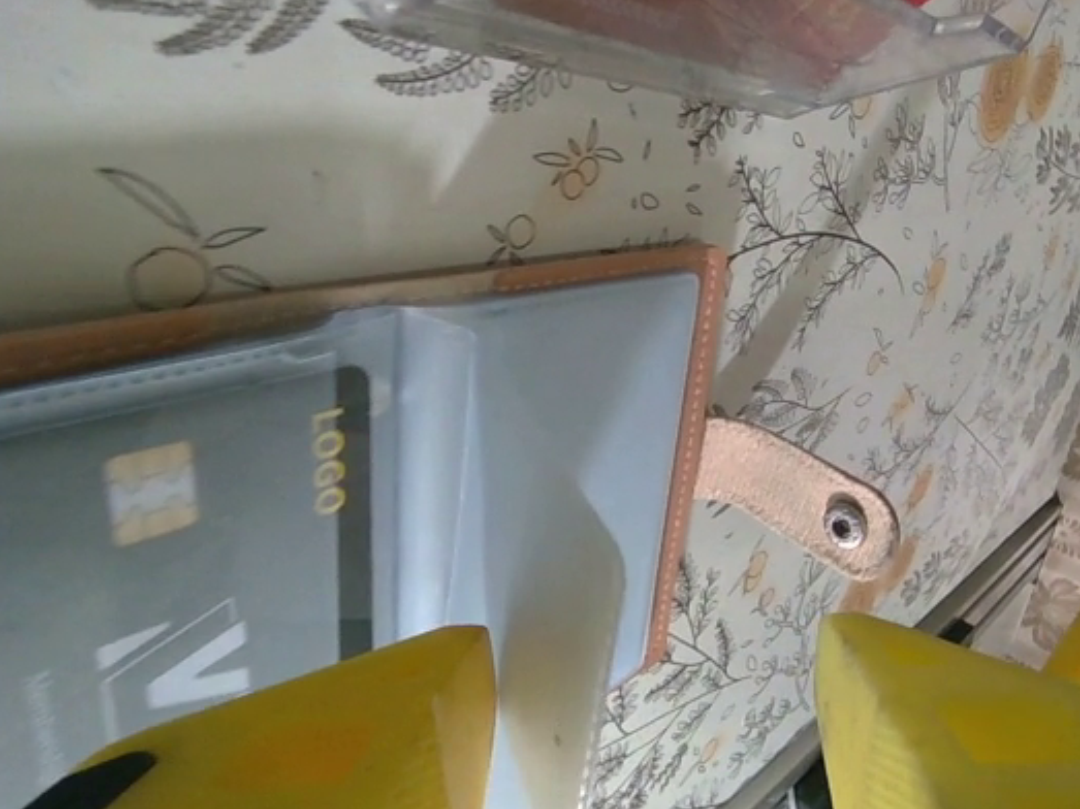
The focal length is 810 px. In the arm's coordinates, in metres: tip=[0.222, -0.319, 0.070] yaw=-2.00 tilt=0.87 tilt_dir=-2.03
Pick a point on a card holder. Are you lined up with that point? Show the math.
Card holder: pixel (573, 384)
Where the gripper would land, going straight down: (428, 511)
Offset right in the picture ≈ 0.032 m
Offset up in the picture ≈ 0.007 m
Picture right, in the arm's axes = (cos(yaw), sin(yaw)) = (cos(-2.00), sin(-2.00)) = (-0.416, -0.909)
Picture up, in the arm's axes = (-sin(yaw), cos(yaw)) = (0.909, -0.416)
Move = offset right · picture right + offset up · picture up = 0.032 · (-0.416, -0.909) + 0.007 · (0.909, -0.416) = (-0.007, -0.032) m
New position = tip + move = (0.222, -0.319) + (-0.007, -0.032) = (0.215, -0.351) m
Length of the move = √((-0.007)² + (-0.032)²) = 0.033 m
Lined up (within 0.02 m)? 0.033 ≥ 0.02, so no
